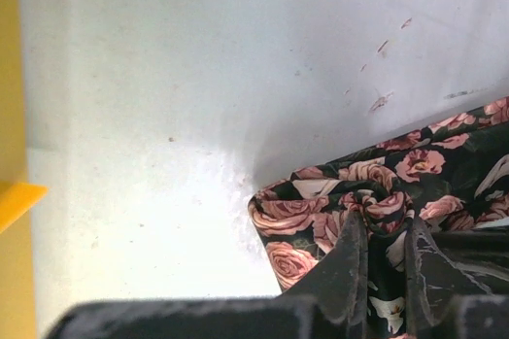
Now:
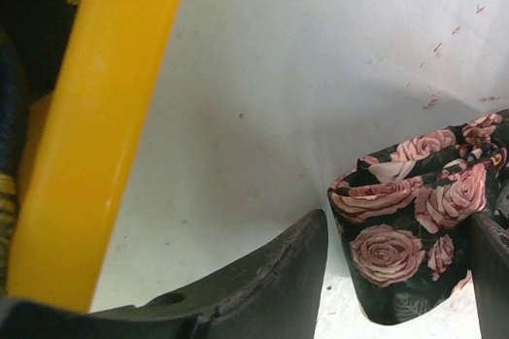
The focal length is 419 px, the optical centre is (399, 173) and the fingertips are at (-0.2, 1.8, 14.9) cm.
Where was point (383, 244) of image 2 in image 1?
[284, 258]
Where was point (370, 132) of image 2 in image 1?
[308, 142]
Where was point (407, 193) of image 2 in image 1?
[305, 217]
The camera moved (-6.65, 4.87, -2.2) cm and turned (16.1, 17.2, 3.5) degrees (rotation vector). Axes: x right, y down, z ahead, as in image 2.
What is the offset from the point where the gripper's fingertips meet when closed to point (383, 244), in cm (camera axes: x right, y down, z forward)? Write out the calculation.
Same point in image 1: (284, 258)
Lens distortion: small
Without the rotation = (284, 258) rotated by (-16.1, -17.2, -3.5) degrees = (118, 431)
Shift in x = 118 - 383 = -265 px
Pixels from centre = 118 - 399 = -281 px
Depth = (focal length · move right - pixels from centre · move ahead) / shift = (419 · (-6.65) - (-281) · (-2.2)) / (-265) = (-2786.35 - 618.2) / (-265) = -3404.55 / (-265) = 12.8 cm
Right of the camera = (x - centre x) · depth / focal length = (383 - 399) · 12.8 / 419 = -0.5 cm
Down from the camera = (y - centre y) · depth / focal length = (244 - 173) · 12.8 / 419 = 2.2 cm
From the fingertips = (right, down, depth) - fingertips = (-0.5, 2.2, 12.8) - (-0.2, 1.8, 14.9) = (-0.3, 0.4, -2.1) cm
Between the fingers? maybe
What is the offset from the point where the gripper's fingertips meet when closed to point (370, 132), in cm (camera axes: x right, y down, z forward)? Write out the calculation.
Same point in image 1: (308, 142)
Lens distortion: small
Without the rotation = (308, 142) rotated by (-16.1, -17.2, -3.5) degrees = (160, 276)
Shift in x = 160 - 370 = -210 px
Pixels from centre = 160 - 399 = -239 px
Depth = (focal length · move right - pixels from centre · move ahead) / shift = (419 · (-6.65) - (-239) · (-2.2)) / (-210) = (-2786.35 - 525.8) / (-210) = -3312.15 / (-210) = 15.8 cm
Right of the camera = (x - centre x) · depth / focal length = (370 - 399) · 15.8 / 419 = -1.1 cm
Down from the camera = (y - centre y) · depth / focal length = (132 - 173) · 15.8 / 419 = -1.5 cm
From the fingertips = (right, down, depth) - fingertips = (-1.1, -1.5, 15.8) - (-0.2, 1.8, 14.9) = (-0.9, -3.3, 0.9) cm
Between the fingers? no
